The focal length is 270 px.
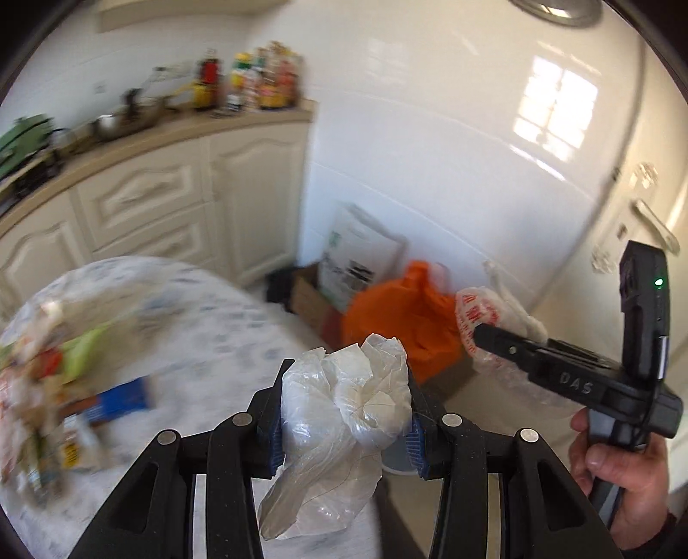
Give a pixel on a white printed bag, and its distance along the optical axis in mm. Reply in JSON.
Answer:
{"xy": [357, 253], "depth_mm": 778}

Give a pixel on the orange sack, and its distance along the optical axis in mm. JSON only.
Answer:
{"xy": [407, 314], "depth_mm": 718}

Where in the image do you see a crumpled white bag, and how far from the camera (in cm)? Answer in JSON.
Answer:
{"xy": [344, 413], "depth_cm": 7.9}

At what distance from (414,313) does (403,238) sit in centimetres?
22.7

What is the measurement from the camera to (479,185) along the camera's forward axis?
0.536 m

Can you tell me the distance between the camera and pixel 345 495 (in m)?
0.077

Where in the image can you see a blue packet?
(118, 402)

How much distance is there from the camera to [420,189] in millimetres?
653

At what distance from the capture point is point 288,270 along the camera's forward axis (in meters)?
1.191

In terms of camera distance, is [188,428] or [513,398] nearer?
[188,428]

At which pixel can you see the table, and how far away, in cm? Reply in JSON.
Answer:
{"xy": [181, 309], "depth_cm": 24.5}

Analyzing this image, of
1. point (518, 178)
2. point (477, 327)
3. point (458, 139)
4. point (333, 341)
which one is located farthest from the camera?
point (333, 341)

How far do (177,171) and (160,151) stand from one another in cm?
8.4

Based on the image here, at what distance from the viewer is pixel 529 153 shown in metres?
0.409

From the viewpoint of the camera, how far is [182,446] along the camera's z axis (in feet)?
0.205

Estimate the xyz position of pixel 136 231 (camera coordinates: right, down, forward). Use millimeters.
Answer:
(-586, -192, 561)

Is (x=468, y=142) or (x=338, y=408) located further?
(x=468, y=142)

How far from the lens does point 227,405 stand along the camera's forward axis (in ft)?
0.631

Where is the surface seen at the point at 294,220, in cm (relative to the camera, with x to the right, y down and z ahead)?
(-20.9, -32.9, 105.0)

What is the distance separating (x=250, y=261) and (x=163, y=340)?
33.18 inches

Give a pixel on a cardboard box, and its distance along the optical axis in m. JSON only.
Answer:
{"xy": [314, 301], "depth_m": 0.967}

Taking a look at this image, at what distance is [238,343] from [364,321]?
0.470m

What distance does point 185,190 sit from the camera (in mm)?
615
